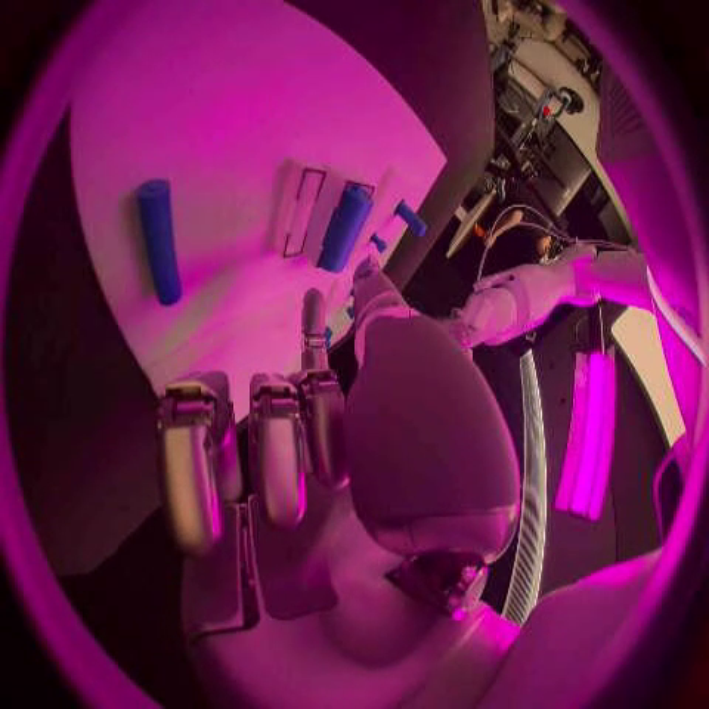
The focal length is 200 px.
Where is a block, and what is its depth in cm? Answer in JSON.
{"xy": [349, 225], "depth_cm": 14.1}
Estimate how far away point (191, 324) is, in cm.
11.5
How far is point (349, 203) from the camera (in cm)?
12.8
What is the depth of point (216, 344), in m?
0.151
